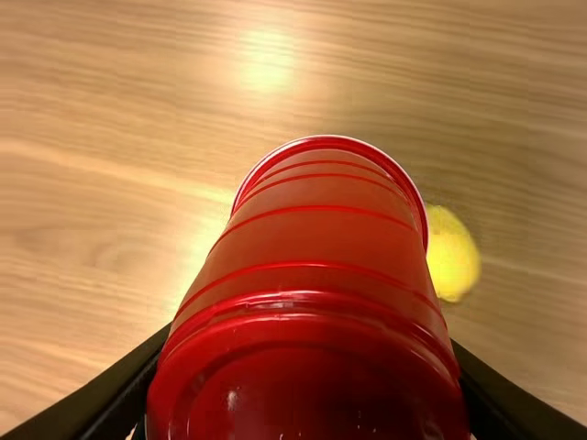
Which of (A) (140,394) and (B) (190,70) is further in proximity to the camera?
(B) (190,70)

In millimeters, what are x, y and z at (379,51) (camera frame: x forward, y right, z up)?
(270, 62, 126)

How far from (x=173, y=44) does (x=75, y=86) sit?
0.087 metres

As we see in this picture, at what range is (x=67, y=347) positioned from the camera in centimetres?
29.9

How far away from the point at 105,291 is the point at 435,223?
26.3 cm

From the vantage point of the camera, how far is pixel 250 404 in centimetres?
6.4

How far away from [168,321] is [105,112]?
6.93 inches

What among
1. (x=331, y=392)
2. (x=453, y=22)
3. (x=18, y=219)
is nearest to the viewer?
(x=331, y=392)

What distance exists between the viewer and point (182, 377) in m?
0.065

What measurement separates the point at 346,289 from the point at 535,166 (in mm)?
275

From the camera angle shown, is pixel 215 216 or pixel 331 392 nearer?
pixel 331 392

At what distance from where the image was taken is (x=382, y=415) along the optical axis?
62mm

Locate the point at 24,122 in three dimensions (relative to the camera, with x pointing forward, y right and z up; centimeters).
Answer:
(28.9, -22.1, 7.8)

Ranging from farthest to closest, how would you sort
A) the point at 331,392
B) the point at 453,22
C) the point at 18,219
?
1. the point at 18,219
2. the point at 453,22
3. the point at 331,392

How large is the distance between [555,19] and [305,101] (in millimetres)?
192

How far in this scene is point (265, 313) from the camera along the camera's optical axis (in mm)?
60

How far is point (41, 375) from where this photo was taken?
11.88 inches

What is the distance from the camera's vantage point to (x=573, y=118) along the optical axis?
0.265m

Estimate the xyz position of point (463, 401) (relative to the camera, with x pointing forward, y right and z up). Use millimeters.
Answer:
(65, 31, -33)

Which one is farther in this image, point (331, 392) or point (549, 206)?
point (549, 206)

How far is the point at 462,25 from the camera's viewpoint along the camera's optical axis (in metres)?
0.265

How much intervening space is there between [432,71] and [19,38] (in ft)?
1.068

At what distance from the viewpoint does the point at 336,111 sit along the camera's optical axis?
27.5 centimetres
